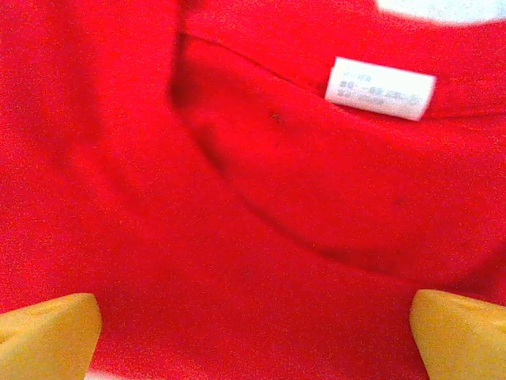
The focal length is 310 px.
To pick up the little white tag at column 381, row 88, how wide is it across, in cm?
1.4 cm

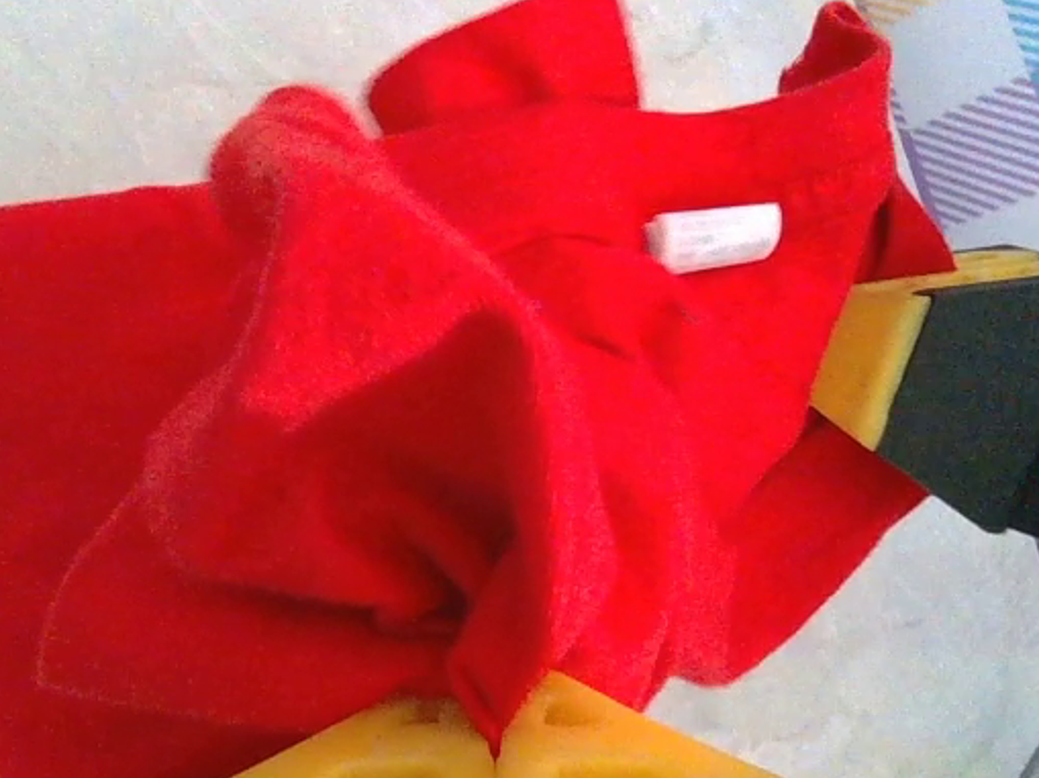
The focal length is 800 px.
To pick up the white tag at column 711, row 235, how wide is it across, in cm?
1.1 cm

